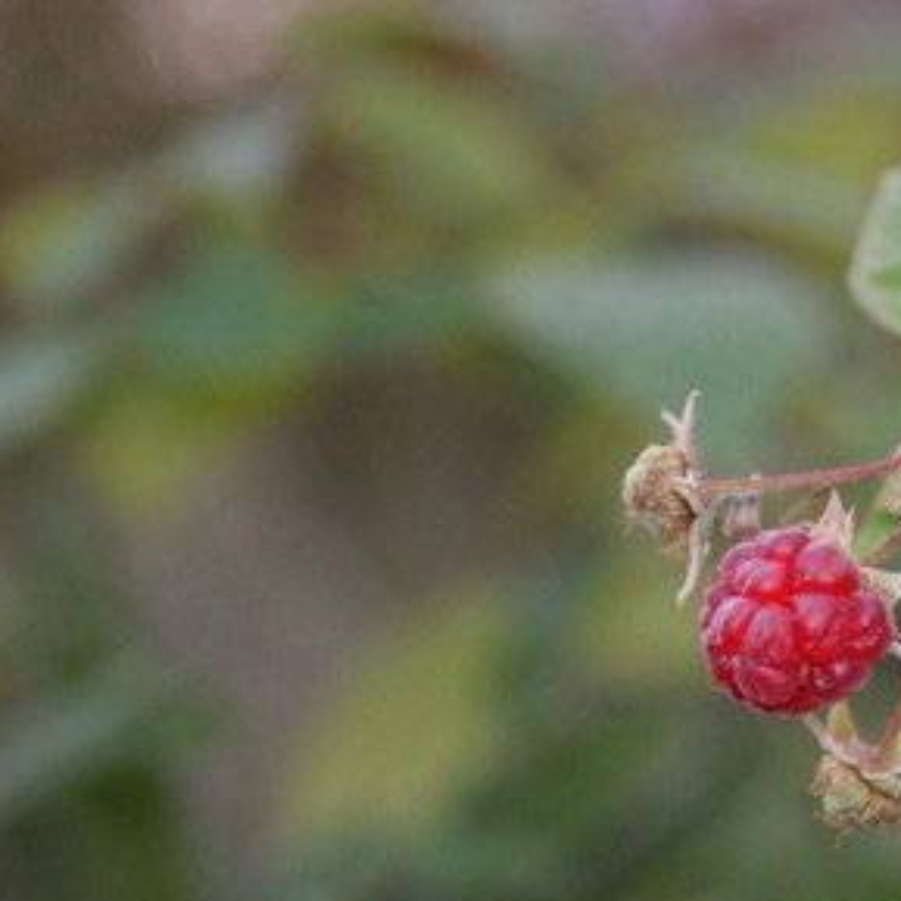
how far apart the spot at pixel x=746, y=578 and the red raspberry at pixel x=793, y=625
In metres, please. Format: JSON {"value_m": 0.006}
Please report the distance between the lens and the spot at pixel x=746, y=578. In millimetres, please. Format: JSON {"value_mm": 323}
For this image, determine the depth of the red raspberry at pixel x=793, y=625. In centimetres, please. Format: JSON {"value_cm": 32.0}
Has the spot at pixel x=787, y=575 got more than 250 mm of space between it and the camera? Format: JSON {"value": true}
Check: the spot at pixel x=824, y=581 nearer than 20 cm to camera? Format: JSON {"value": false}
